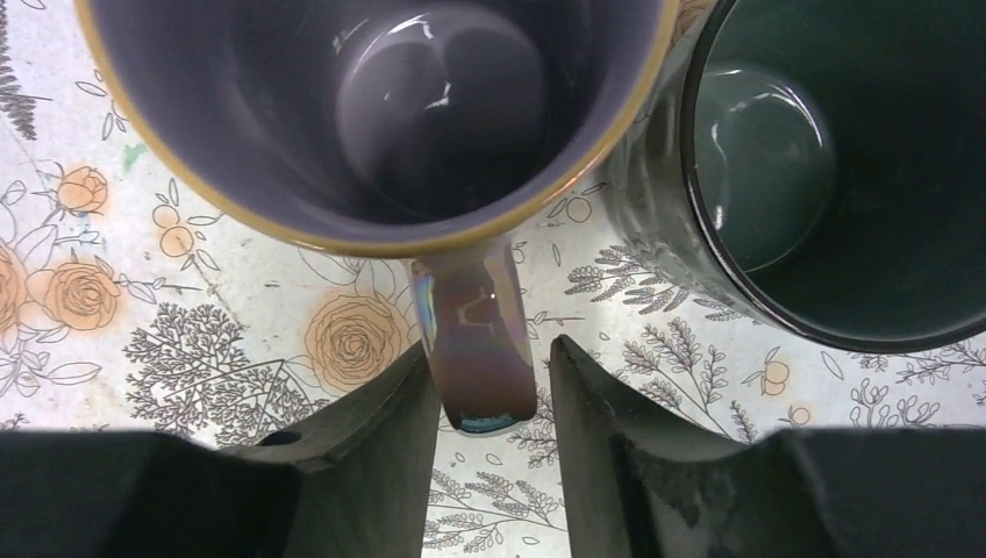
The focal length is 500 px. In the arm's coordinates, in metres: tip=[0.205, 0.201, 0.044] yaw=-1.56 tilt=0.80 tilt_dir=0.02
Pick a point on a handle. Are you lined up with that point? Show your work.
Handle: at (463, 279)
Going straight down, the gripper lands at: (495, 346)
Gap right in the picture ~ -0.004 m
Gap up in the picture ~ 0.024 m
Picture right, in the arm's axes = (cos(yaw), sin(yaw)) = (cos(-1.56), sin(-1.56)) = (0.011, -1.000)
Picture up, in the arm's axes = (-sin(yaw), cos(yaw)) = (1.000, 0.011)
Move = gap right * picture right + gap up * picture up = -0.004 * (0.011, -1.000) + 0.024 * (1.000, 0.011) = (0.024, 0.004) m
Target = tip + move = (0.205, 0.201) + (0.024, 0.004) = (0.229, 0.205) m
Length of the move = sqrt(0.024**2 + 0.004**2) = 0.024 m
Lined up (within 0.02 m)? 0.024 >= 0.02, so no
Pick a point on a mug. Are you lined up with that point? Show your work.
Mug: at (381, 124)
Going straight down, the gripper lands at: (495, 346)
Gap right in the picture ~ -0.039 m
Gap up in the picture ~ 0.071 m
Picture right, in the arm's axes = (cos(yaw), sin(yaw)) = (cos(-1.56), sin(-1.56)) = (0.011, -1.000)
Picture up, in the arm's axes = (-sin(yaw), cos(yaw)) = (1.000, 0.011)
Move = gap right * picture right + gap up * picture up = -0.039 * (0.011, -1.000) + 0.071 * (1.000, 0.011) = (0.071, 0.040) m
Target = tip + move = (0.205, 0.201) + (0.071, 0.040) = (0.276, 0.241) m
Length of the move = sqrt(0.071**2 + 0.040**2) = 0.081 m
Lined up (within 0.02 m)? 0.081 >= 0.02, so no
